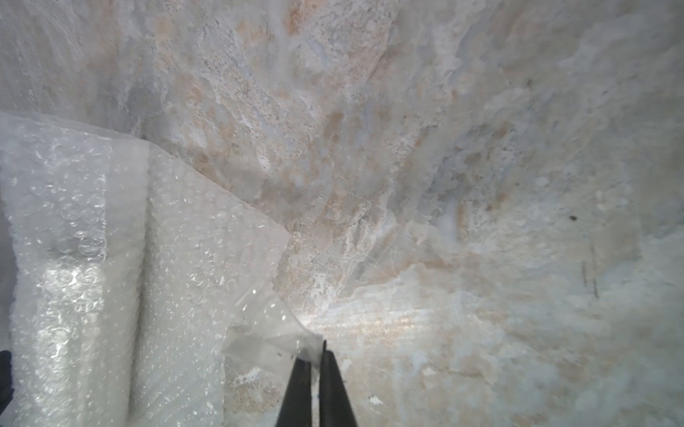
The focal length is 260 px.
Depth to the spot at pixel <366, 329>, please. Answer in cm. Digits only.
17.6
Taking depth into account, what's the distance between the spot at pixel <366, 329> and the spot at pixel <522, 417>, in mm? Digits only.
104
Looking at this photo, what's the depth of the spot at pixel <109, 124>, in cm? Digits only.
19.7
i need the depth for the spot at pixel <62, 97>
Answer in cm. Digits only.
20.3
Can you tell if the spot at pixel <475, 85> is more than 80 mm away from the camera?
yes
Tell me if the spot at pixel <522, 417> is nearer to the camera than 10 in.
yes
